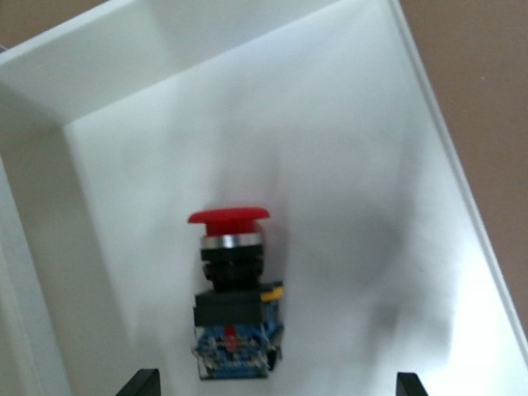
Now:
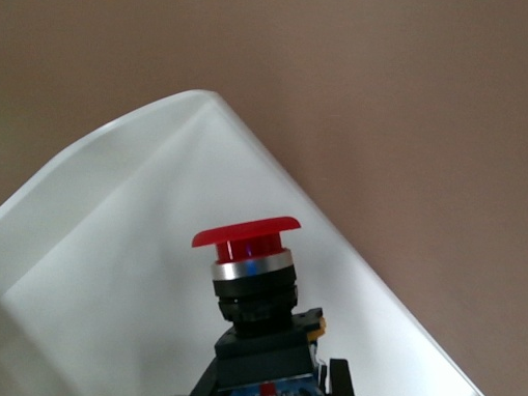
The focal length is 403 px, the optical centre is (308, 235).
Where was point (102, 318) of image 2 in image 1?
[161, 190]
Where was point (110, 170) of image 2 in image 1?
[238, 21]
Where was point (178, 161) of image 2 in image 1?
[317, 43]
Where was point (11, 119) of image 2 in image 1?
out of view
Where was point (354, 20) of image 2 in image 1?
out of view
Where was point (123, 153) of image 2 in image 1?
[261, 6]
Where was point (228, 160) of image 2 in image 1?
[377, 64]
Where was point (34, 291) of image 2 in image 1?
[102, 131]
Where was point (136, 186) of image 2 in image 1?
[257, 55]
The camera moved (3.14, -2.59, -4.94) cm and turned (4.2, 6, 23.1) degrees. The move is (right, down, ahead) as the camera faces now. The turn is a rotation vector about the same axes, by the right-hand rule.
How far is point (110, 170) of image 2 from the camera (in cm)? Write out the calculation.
In image 1: (238, 21)
Lens distortion: small
Corrected for the turn = (238, 21) rotated by (-4.2, -6, -23.1) degrees = (124, 103)
Parallax in y = 103 - 170 = -67 px
Pixels from centre = 103 - 235 = -132 px
Depth = (focal length * move down - pixels from centre * move ahead) / parallax = (403 * (-2.59) - (-132) * (-4.94)) / (-67) = (-1043.77 - 652.08) / (-67) = -1695.85 / (-67) = 25.3 cm
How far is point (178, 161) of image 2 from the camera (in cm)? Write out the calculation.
In image 1: (317, 43)
Lens distortion: small
Corrected for the turn = (317, 43) rotated by (-4.2, -6, -23.1) degrees = (207, 95)
Parallax in y = 95 - 161 = -66 px
Pixels from centre = 95 - 235 = -140 px
Depth = (focal length * move down - pixels from centre * move ahead) / parallax = (403 * (-2.59) - (-140) * (-4.94)) / (-66) = (-1043.77 - 691.6) / (-66) = -1735.37 / (-66) = 26.3 cm
